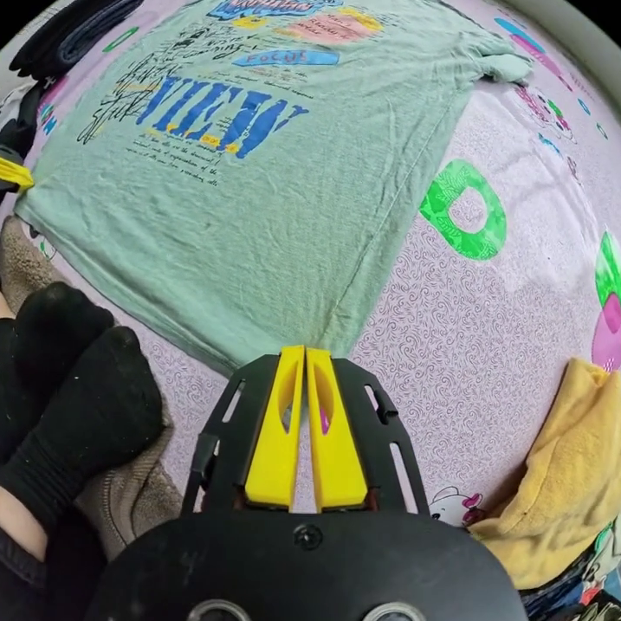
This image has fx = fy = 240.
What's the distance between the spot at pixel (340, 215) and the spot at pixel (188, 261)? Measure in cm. 19.5
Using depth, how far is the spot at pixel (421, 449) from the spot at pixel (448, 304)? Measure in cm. 19.7
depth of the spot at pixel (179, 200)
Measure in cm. 28.7
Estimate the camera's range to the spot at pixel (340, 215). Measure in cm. 28.2
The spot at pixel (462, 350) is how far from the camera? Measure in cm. 28.1
